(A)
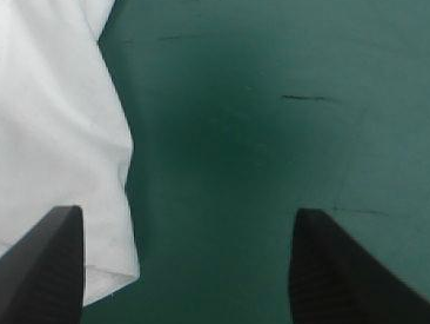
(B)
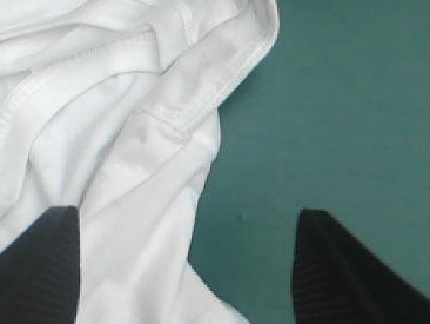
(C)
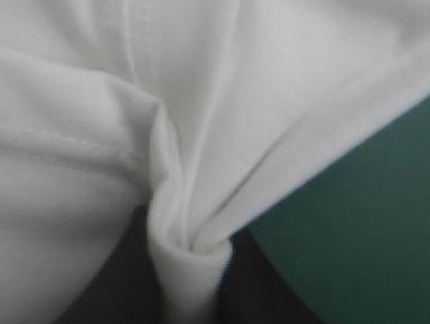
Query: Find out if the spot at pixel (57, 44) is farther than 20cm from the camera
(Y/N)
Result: N
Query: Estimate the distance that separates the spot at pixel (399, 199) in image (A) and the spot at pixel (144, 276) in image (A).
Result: About 10.4cm
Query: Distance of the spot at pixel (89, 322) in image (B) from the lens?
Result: About 32.1cm
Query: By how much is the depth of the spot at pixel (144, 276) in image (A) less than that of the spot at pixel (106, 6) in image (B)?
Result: 9.4cm
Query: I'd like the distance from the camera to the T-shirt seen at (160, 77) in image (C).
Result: About 12.4cm
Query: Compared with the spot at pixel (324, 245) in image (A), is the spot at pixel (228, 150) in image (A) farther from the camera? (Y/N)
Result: Y
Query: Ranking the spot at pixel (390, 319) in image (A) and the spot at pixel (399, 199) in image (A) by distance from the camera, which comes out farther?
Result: The spot at pixel (399, 199) in image (A)
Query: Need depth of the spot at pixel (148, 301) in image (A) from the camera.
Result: About 24.2cm
